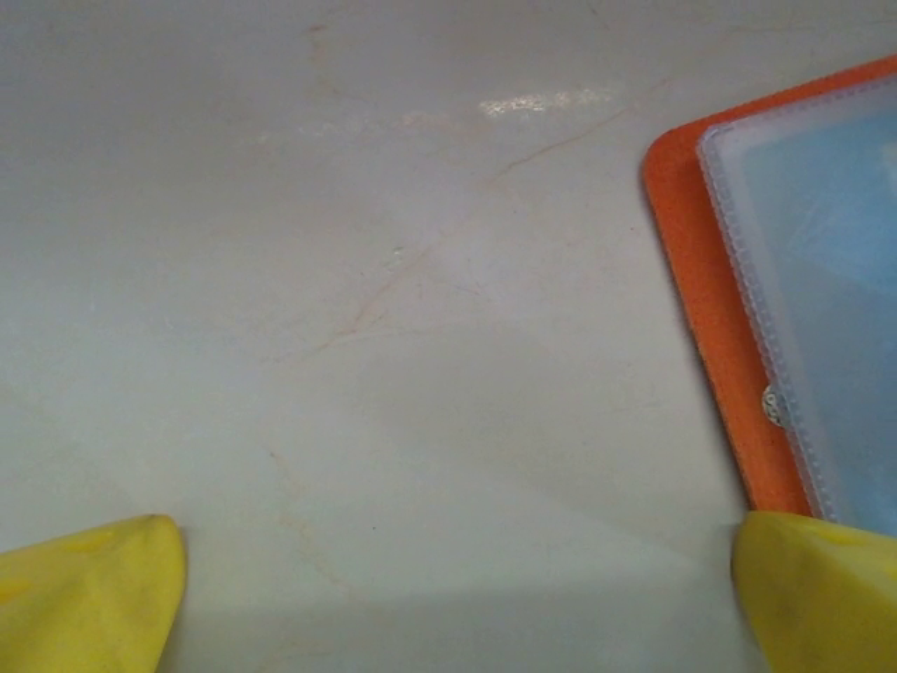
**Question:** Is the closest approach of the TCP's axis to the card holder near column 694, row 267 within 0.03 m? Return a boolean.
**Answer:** false

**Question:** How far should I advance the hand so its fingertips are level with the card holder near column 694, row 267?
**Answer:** 2.4 cm

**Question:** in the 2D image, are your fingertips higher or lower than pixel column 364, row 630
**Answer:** higher

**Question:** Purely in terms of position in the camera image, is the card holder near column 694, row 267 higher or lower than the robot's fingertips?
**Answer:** higher

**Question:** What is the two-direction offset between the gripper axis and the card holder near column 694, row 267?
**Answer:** right 4.2 cm / up 4.1 cm

